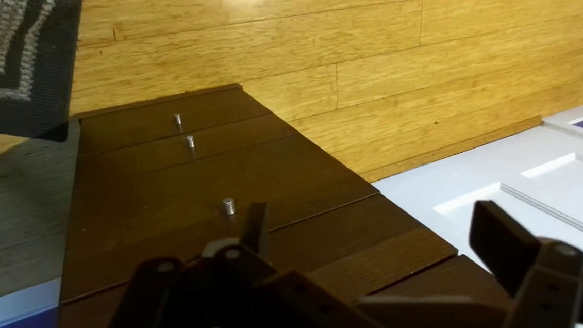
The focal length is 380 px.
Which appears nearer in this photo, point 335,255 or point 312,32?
point 335,255

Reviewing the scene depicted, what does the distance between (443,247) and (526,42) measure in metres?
1.210

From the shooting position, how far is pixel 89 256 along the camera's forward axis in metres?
0.393

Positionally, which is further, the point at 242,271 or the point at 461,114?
the point at 461,114

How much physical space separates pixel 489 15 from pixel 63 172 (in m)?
1.234

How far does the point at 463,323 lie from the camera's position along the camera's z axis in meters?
0.088

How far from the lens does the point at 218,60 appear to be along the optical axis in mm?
859

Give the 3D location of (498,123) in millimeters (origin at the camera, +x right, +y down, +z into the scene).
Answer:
(744, -147, 1349)

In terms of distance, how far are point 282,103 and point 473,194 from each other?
0.631 metres

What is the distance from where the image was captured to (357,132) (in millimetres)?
1093

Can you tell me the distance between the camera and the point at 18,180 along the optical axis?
81.9 centimetres

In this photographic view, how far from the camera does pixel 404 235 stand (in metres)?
0.371

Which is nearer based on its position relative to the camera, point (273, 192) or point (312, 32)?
point (273, 192)

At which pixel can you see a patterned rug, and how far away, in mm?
(51, 60), 715 mm

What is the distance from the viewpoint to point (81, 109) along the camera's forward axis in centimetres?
79.4

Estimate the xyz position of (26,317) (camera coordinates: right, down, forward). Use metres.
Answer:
(-0.580, 0.336, 0.834)

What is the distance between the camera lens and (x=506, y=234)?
0.131m

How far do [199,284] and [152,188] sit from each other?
421mm
